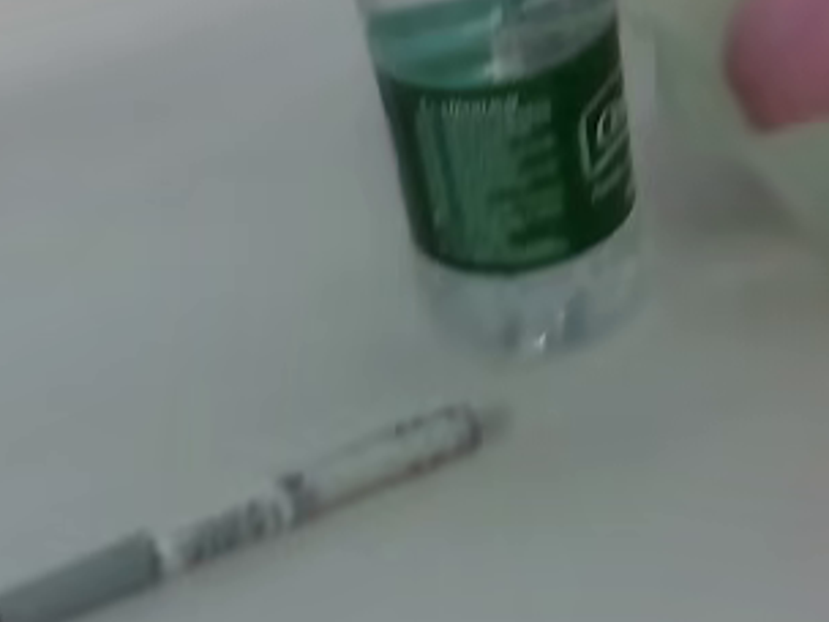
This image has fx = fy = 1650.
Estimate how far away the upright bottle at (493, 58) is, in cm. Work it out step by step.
Physical size ≈ 5.7 cm
Opposite edges: (375, 72), (619, 45)
Apparent size = √((619 − 375)² + (72 − 45)²) = 245 px
Depth = focal length × physical size ÷ apparent size = 1650 × 5.7 ÷ 245 = 38.4 cm
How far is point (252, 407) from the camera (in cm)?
44.3
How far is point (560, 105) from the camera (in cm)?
38.4
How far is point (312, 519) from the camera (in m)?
0.40
